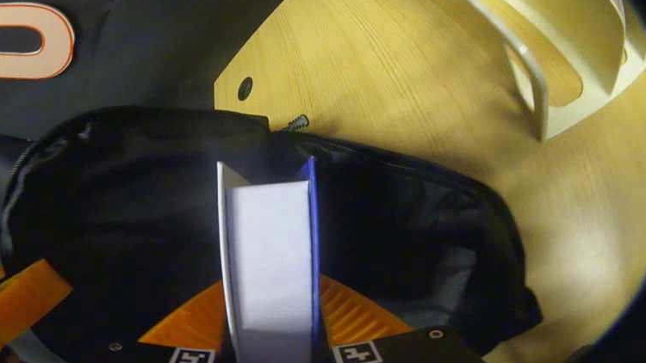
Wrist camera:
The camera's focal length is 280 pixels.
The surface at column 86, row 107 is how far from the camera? 0.511 m
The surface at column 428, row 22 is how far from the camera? 0.250 m
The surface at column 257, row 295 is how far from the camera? 0.104 m
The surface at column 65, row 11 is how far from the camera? 0.219 m
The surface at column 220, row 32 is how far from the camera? 0.476 m
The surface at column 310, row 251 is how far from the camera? 0.110 m
